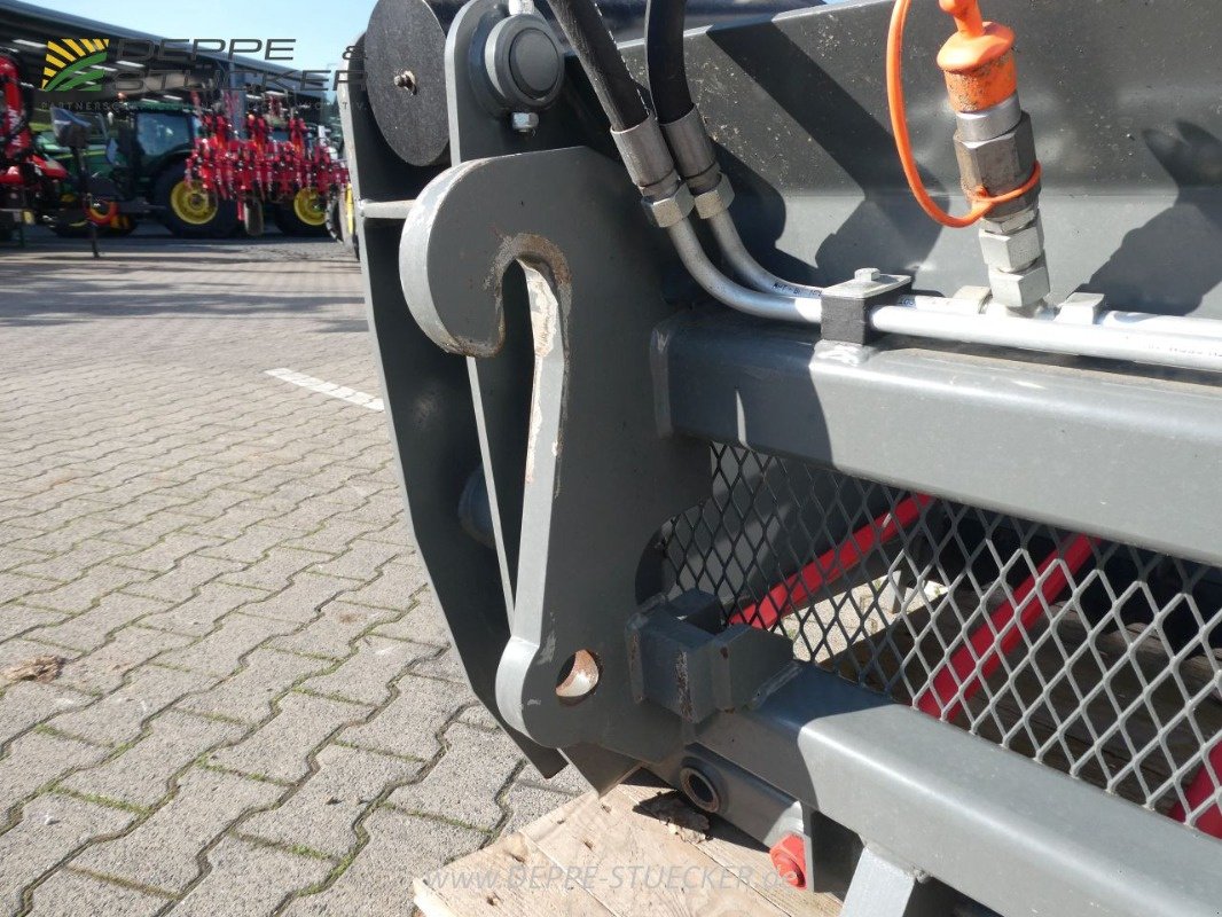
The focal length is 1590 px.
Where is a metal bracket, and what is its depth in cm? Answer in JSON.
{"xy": [571, 422], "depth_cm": 106.5}
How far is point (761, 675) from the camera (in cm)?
114.0
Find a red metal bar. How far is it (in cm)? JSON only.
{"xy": [832, 565], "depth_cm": 133.4}
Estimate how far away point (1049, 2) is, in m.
0.916
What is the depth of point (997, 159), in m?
0.906
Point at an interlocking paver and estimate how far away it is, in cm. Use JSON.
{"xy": [179, 830], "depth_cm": 138.2}
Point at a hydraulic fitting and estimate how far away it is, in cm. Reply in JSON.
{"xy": [653, 172], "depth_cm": 102.1}
